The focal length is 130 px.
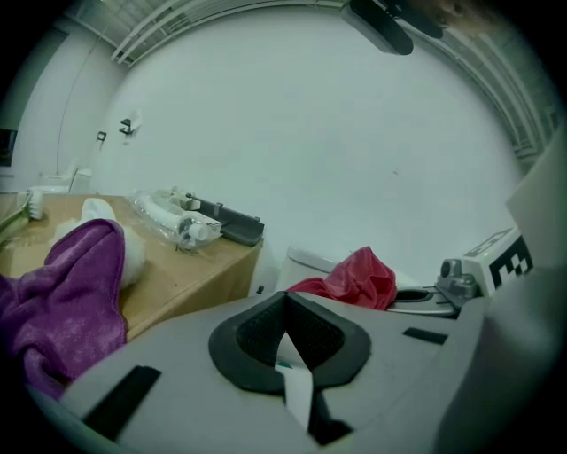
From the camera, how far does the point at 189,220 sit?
279mm

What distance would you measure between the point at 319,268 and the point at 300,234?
22.1cm

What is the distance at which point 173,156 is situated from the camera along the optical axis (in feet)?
1.640

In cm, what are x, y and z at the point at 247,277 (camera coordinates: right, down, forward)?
(-11.9, 17.0, 41.2)

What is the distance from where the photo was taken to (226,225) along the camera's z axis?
458 mm

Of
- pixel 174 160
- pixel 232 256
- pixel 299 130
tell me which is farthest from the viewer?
pixel 174 160

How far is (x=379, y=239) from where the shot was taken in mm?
418

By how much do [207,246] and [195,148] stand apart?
1.595 ft

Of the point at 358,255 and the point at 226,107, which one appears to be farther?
the point at 226,107

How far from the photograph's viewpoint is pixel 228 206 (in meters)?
0.480

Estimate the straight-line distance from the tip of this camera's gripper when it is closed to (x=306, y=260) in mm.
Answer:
136

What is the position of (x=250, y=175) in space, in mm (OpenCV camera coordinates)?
(-122, -185, 460)

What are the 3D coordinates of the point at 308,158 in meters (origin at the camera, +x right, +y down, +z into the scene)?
(0.086, -0.235, 0.431)

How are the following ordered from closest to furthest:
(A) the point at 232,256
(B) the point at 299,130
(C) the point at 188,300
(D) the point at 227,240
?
(C) the point at 188,300 < (A) the point at 232,256 < (D) the point at 227,240 < (B) the point at 299,130

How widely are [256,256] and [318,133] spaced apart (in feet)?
1.599

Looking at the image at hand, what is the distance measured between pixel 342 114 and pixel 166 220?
0.670m

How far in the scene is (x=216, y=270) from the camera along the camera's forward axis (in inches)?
8.30

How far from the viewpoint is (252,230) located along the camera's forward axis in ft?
1.524

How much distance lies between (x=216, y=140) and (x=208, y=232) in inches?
16.11

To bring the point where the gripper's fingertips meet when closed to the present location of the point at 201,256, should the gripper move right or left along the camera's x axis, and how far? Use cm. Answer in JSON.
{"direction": "left", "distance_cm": 17.3}

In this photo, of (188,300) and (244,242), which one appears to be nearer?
(188,300)

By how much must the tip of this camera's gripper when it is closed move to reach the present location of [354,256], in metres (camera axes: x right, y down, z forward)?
(0.080, -0.015, 0.043)

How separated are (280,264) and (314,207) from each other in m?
0.238

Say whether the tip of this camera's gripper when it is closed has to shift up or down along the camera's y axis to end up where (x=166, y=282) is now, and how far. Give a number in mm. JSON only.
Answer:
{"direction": "down", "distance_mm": 23}

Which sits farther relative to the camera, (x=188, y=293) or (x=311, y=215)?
(x=311, y=215)

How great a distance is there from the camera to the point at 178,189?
472 mm

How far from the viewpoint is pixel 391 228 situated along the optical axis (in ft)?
1.344
